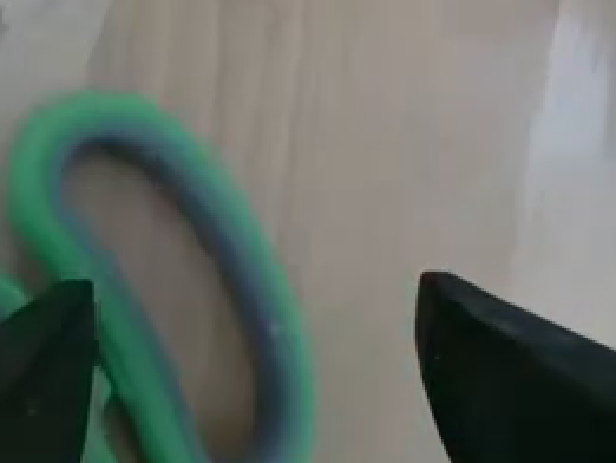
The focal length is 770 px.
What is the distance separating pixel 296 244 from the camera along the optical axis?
0.146 metres

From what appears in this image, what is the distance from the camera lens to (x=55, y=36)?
12.3cm

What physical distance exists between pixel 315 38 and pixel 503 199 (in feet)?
0.183

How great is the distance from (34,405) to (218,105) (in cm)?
7.5

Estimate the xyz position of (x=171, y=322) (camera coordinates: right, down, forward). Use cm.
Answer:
(-2.4, 1.6, 13.3)

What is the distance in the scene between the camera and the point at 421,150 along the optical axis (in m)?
0.162

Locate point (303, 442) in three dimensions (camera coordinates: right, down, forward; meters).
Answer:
(-0.001, 0.037, 0.140)

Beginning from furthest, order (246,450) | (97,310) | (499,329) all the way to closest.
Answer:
(246,450)
(97,310)
(499,329)

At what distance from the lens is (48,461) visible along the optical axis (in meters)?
0.082

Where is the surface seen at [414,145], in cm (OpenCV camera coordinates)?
(2.1, -1.8, 16.2)

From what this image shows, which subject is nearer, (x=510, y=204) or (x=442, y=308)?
(x=442, y=308)

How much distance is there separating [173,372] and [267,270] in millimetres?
24

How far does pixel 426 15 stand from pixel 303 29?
3.1 cm

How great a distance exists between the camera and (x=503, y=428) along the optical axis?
0.088 meters

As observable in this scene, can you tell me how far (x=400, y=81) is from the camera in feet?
0.526

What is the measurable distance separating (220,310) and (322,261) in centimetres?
2.3

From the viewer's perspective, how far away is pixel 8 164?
0.117m

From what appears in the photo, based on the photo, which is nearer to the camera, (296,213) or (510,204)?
(296,213)

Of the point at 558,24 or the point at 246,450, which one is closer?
the point at 246,450

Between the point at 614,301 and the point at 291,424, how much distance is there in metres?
0.090

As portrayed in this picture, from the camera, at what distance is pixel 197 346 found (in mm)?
135

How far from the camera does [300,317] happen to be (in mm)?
146

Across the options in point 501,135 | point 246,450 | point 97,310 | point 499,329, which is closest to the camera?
point 499,329
